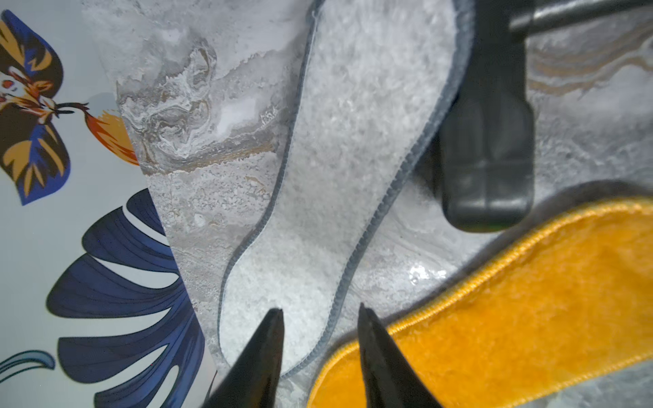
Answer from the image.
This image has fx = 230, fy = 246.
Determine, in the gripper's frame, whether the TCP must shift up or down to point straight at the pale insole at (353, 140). up
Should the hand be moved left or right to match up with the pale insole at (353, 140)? right
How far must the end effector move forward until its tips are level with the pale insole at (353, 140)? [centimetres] 5
